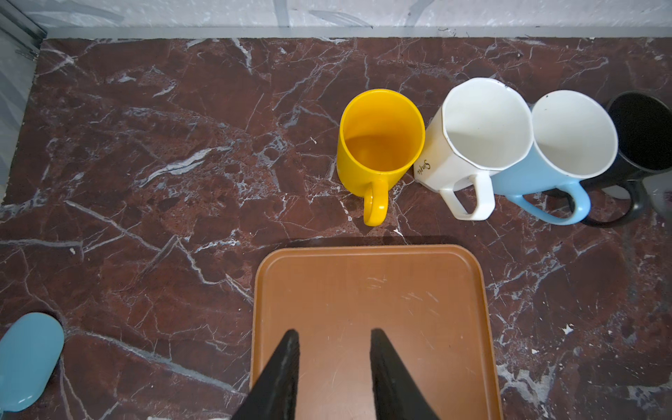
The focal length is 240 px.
If the robot turns its camera a little to the left, does the light blue cup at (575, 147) move toward the middle of the view?
no
From the camera's view, to sweep the mug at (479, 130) away from the gripper, do you sweep to the right?
yes
